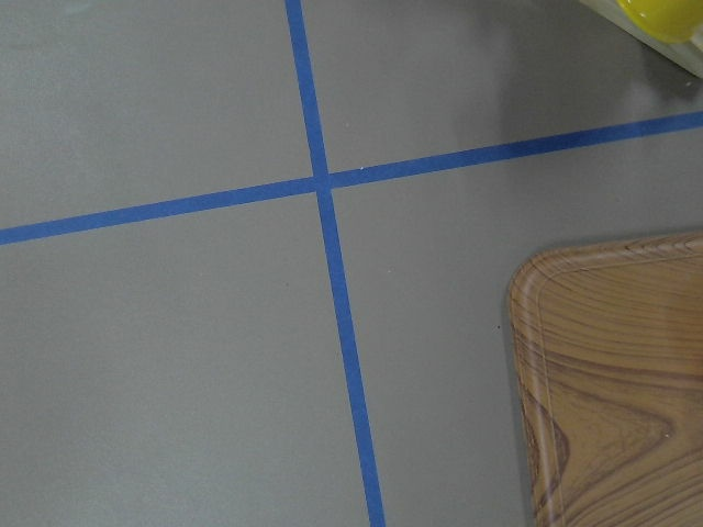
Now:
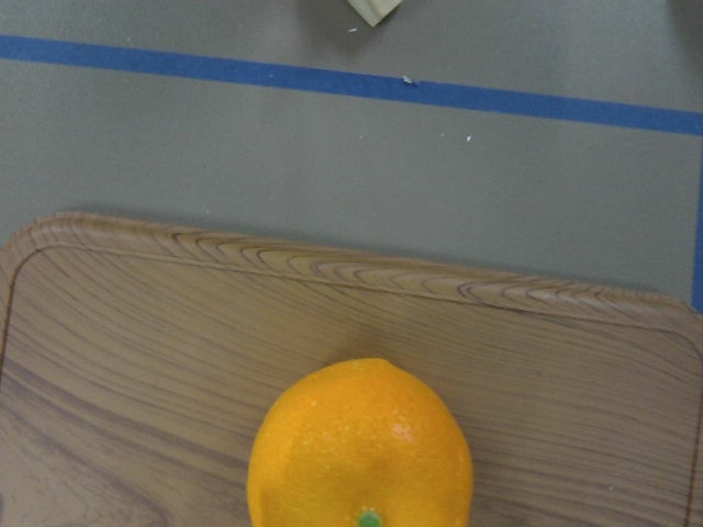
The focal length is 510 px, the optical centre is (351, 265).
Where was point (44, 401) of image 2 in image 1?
[576, 371]
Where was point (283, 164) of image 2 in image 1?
[668, 183]
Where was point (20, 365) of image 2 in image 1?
[556, 352]
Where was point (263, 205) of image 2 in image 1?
[662, 213]
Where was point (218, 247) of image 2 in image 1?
[657, 247]
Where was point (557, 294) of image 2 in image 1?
out of view
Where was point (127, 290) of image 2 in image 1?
[610, 289]
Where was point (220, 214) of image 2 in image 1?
[636, 226]
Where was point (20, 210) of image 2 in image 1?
[507, 259]
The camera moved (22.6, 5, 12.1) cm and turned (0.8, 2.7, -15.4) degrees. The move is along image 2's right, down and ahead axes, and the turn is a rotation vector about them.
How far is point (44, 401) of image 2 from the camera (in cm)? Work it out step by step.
Match in image 1: (576, 371)
Lens distortion: small
Without the rotation = (576, 371) rotated by (-0.8, -2.7, 15.4) degrees = (513, 428)
Disparity in x = 513 - 44 = 469 px
Pixels from centre = 513 - 351 = 162 px
Depth = (focal length * move right - pixels from centre * move ahead) / disparity = (510 * 22.6 - 162 * 12.1) / 469 = (11526 - 1960.2) / 469 = 9565.8 / 469 = 20.4 cm
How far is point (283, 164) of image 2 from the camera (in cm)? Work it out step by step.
Match in image 1: (668, 183)
Lens distortion: small
Without the rotation = (668, 183) rotated by (-0.8, -2.7, 15.4) degrees = (645, 274)
Disparity in x = 645 - 283 = 362 px
Pixels from centre = 645 - 351 = 294 px
Depth = (focal length * move right - pixels from centre * move ahead) / disparity = (510 * 22.6 - 294 * 12.1) / 362 = (11526 - 3557.4) / 362 = 7968.6 / 362 = 22.0 cm
